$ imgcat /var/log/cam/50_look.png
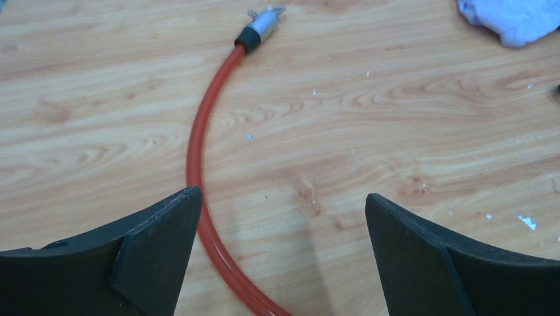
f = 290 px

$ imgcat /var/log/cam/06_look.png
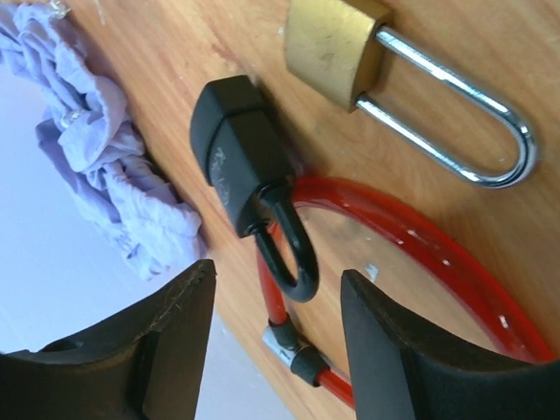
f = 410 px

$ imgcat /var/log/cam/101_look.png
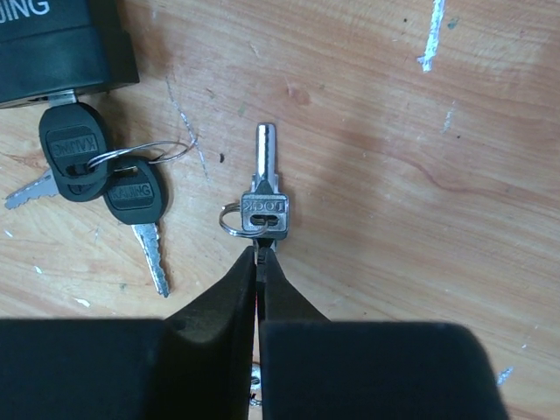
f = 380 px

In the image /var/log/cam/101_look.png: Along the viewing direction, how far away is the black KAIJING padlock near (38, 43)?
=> 4.3 in
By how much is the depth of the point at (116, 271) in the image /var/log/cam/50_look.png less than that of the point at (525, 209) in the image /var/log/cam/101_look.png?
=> 2.2 in
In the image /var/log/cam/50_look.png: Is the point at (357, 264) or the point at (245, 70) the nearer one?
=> The point at (357, 264)
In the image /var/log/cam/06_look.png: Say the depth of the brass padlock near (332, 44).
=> 4.2 in
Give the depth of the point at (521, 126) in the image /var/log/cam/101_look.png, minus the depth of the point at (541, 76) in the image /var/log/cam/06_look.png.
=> 1.6 in
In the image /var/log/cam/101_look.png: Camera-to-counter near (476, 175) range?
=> 5.1 in
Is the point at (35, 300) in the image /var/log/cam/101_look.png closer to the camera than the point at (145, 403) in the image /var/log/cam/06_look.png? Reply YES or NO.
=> NO
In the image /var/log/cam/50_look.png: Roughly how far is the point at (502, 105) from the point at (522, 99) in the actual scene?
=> 1.0 in
